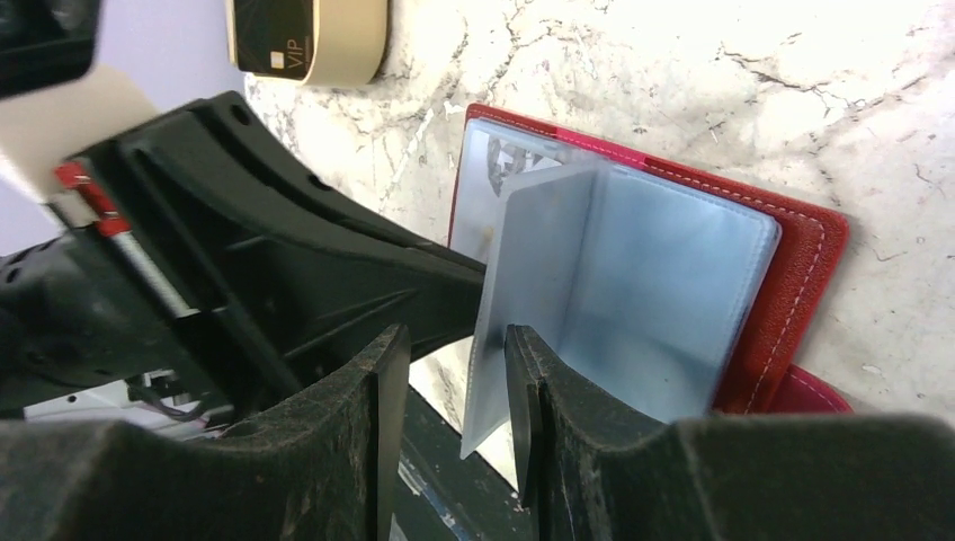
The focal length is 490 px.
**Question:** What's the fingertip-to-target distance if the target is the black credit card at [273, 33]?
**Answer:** around 31.0 centimeters

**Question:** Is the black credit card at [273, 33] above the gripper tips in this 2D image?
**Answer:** yes

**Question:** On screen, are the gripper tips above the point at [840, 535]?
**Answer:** yes

